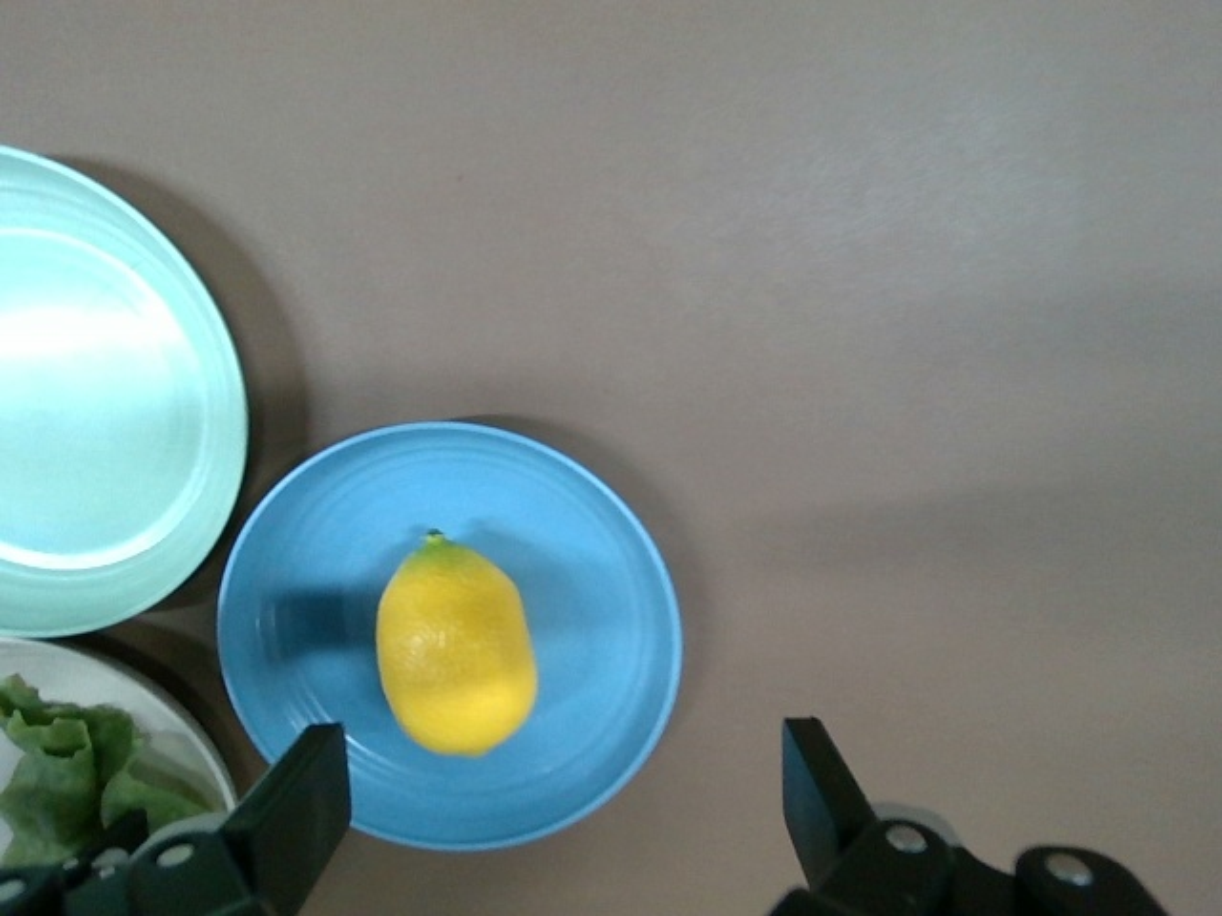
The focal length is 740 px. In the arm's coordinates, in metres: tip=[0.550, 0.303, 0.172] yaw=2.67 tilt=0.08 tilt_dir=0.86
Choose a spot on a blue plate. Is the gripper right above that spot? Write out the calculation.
Blue plate: pixel (319, 548)
Spot straight below the gripper: (593, 528)
Gap right in the picture ≈ -0.120 m
Gap up in the picture ≈ -0.009 m
Picture right, in the arm's axes = (cos(yaw), sin(yaw)) = (cos(2.67), sin(2.67)) = (-0.891, 0.454)
Picture up, in the arm's axes = (-sin(yaw), cos(yaw)) = (-0.454, -0.891)
Move = gap right × picture right + gap up × picture up = -0.120 × (-0.891, 0.454) + (-0.009) × (-0.454, -0.891) = (0.111, -0.046) m
New position = tip + move = (0.550, 0.303) + (0.111, -0.046) = (0.661, 0.257) m
Length of the move = √(0.111² + (-0.046)²) = 0.120 m
Lined up (within 0.02 m)? 0.120 ≥ 0.02, so no
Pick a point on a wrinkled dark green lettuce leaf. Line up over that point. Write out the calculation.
Wrinkled dark green lettuce leaf: pixel (83, 773)
Spot straight below the gripper: (593, 528)
Gap right in the picture ≈ -0.232 m
Gap up in the picture ≈ -0.111 m
Picture right, in the arm's axes = (cos(yaw), sin(yaw)) = (cos(2.67), sin(2.67)) = (-0.891, 0.454)
Picture up, in the arm's axes = (-sin(yaw), cos(yaw)) = (-0.454, -0.891)
Move = gap right × picture right + gap up × picture up = -0.232 × (-0.891, 0.454) + (-0.111) × (-0.454, -0.891) = (0.257, -0.006) m
New position = tip + move = (0.550, 0.303) + (0.257, -0.006) = (0.807, 0.297) m
Length of the move = √(0.257² + (-0.006)²) = 0.257 m
Already lined up (within 0.02 m)? 0.257 ≥ 0.02, so no
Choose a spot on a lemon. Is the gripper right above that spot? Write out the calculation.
Lemon: pixel (455, 657)
Spot straight below the gripper: (593, 528)
Gap right in the picture ≈ -0.050 m
Gap up in the picture ≈ -0.036 m
Picture right, in the arm's axes = (cos(yaw), sin(yaw)) = (cos(2.67), sin(2.67)) = (-0.891, 0.454)
Picture up, in the arm's axes = (-sin(yaw), cos(yaw)) = (-0.454, -0.891)
Move = gap right × picture right + gap up × picture up = -0.050 × (-0.891, 0.454) + (-0.036) × (-0.454, -0.891) = (0.061, 0.009) m
New position = tip + move = (0.550, 0.303) + (0.061, 0.009) = (0.611, 0.312) m
Length of the move = √(0.061² + 0.009²) = 0.062 m
Lined up (within 0.02 m)? 0.062 ≥ 0.02, so no
